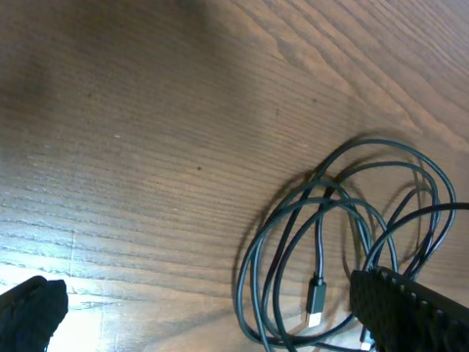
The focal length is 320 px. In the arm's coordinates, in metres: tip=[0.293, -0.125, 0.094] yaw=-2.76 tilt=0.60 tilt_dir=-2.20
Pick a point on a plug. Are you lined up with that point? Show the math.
Plug: at (317, 291)
Spot straight below the gripper: (114, 210)
Error right in the picture ~ 0.165 m
Error up in the picture ~ -0.090 m
Picture right, in the arm's axes = (cos(yaw), sin(yaw)) = (cos(-2.76), sin(-2.76)) = (-0.928, -0.372)
Picture up, in the arm's axes = (-sin(yaw), cos(yaw)) = (0.372, -0.928)
Move = error right * picture right + error up * picture up = 0.165 * (-0.928, -0.372) + (-0.090) * (0.372, -0.928) = (-0.187, 0.022) m
New position = tip + move = (0.293, -0.125) + (-0.187, 0.022) = (0.106, -0.103) m
Distance to move = sqrt((-0.187)**2 + 0.022**2) = 0.188 m
Lined up (within 0.02 m)? 0.188 >= 0.02, so no
